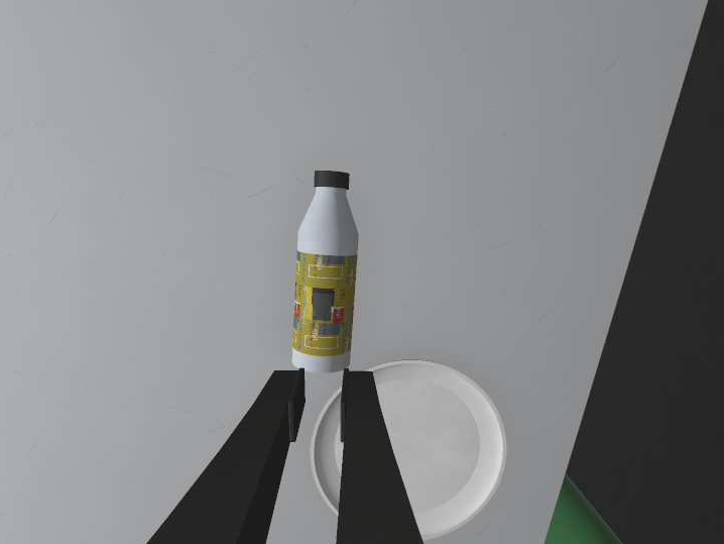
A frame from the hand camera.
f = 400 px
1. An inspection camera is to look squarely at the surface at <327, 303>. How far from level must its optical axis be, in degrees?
82
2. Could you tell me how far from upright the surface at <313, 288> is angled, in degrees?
70
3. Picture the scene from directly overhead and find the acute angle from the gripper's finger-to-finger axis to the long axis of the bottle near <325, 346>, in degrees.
87
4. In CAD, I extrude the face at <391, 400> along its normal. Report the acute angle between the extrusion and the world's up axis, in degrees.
0
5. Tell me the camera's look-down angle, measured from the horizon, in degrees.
82
